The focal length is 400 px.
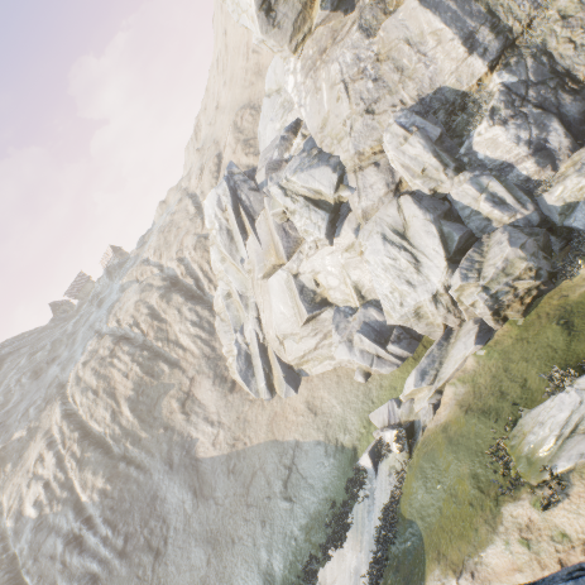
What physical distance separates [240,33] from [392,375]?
173 feet

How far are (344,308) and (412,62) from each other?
42.0 feet

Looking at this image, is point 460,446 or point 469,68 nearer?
point 460,446

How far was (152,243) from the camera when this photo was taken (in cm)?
5572

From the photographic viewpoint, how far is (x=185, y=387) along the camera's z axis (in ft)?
112

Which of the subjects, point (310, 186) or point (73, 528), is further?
point (73, 528)

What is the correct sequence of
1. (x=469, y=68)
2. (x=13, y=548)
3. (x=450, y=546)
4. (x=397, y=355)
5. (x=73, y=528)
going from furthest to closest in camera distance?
1. (x=13, y=548)
2. (x=73, y=528)
3. (x=397, y=355)
4. (x=469, y=68)
5. (x=450, y=546)

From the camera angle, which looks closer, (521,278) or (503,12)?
(521,278)

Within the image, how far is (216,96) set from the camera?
6348 centimetres

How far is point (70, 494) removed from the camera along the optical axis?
109ft

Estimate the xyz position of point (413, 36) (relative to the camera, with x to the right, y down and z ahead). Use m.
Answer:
(5.61, -11.88, 19.03)

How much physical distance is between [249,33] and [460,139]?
43.5 meters

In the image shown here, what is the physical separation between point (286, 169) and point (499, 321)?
15395 millimetres

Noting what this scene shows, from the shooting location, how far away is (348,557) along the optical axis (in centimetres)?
1716

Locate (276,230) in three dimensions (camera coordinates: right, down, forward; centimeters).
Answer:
(-112, -412, 2711)

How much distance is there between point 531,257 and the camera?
14869mm

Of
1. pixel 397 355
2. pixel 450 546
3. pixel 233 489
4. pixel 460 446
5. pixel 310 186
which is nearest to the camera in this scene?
pixel 450 546

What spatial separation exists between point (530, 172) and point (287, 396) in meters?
18.2

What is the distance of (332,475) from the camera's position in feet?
67.1

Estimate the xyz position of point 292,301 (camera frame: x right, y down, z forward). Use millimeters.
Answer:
(-17, 593, 26308)

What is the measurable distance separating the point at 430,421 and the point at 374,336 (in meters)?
5.56

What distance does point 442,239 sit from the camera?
58.9 feet

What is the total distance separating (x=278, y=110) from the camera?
105 ft
